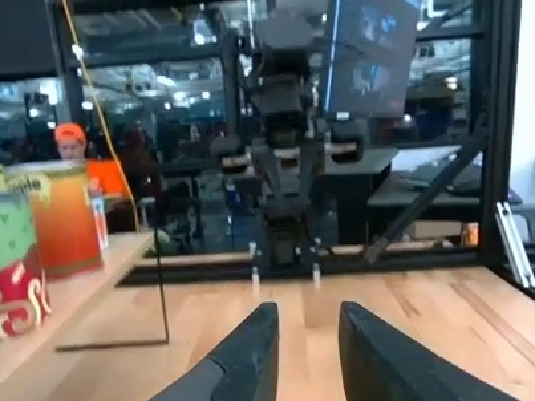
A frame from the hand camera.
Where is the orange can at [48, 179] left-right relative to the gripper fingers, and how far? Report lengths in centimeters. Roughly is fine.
19 cm to the left
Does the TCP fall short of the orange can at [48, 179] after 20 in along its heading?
no
